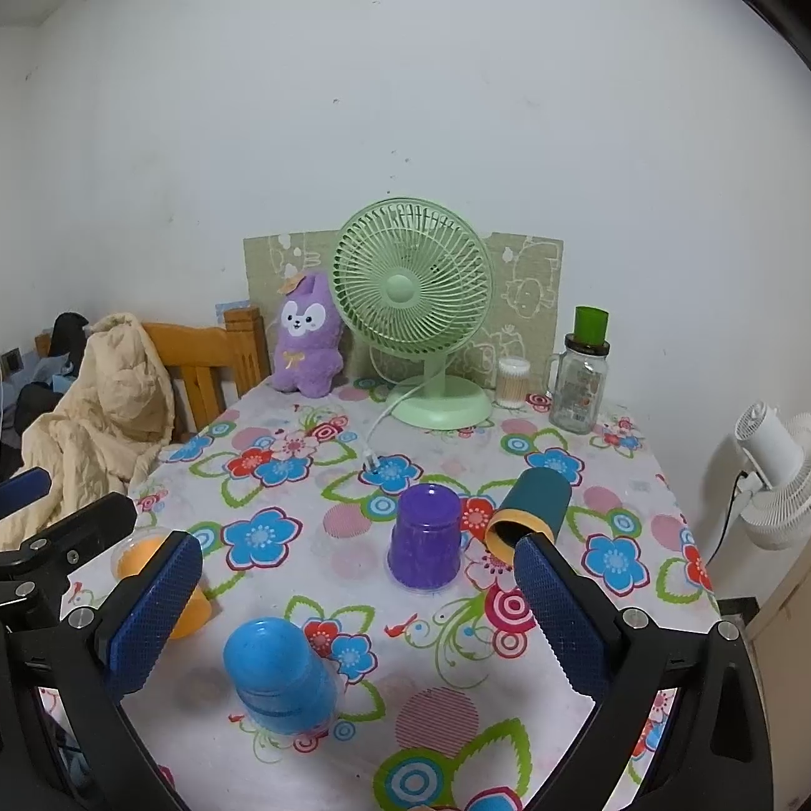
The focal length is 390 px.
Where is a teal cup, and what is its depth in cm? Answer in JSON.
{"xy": [530, 512], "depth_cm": 31.3}
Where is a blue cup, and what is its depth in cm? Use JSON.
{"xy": [281, 675], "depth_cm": 17.9}
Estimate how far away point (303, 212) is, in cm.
63.0
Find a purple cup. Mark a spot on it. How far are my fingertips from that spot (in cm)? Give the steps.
Where the fingertips would meet: pixel (360, 532), depth ≈ 12.9 cm
Purple cup: pixel (426, 538), depth ≈ 28.9 cm
Forward = object depth - fingertip depth = 28.9 - 12.9 = 16.0 cm
Right of the fingertips ≈ 5.3 cm
Down from the fingertips ≈ 5.1 cm
Distance = sqrt(forward^2 + right^2 + down^2) = sqrt(16.0^2 + 5.3^2 + 5.1^2) = 17.6 cm
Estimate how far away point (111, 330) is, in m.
0.746
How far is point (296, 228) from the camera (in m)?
0.650
